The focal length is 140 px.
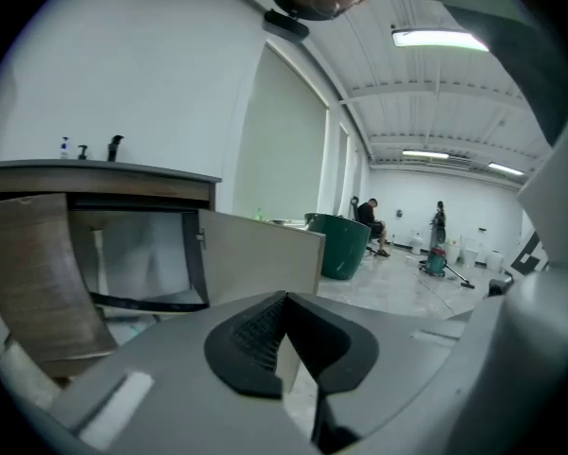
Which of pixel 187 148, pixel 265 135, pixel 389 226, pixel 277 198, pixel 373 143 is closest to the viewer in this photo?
pixel 187 148

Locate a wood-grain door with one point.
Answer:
[39, 277]

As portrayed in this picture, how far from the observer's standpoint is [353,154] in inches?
112.16

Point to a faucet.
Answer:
(113,146)

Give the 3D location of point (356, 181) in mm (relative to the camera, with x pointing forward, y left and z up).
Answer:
(3252, -1829, 1163)

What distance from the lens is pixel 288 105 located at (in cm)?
133.2

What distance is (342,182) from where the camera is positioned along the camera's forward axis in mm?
2776

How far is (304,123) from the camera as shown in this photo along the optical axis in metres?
1.606

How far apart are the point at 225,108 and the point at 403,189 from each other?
4.567 meters

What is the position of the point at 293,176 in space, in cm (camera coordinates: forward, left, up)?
(157.2, -10.8, 58.6)

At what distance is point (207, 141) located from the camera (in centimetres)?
70.1

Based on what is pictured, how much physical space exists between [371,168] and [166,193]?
5.065 meters

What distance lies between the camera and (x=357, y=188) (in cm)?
333.9

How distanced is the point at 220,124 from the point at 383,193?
177.73 inches

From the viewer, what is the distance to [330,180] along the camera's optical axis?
216.4 cm

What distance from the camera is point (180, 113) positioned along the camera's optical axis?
0.543 metres

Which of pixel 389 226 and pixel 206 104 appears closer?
pixel 206 104

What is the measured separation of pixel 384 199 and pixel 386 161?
1.170 meters

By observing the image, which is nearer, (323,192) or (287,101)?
(287,101)
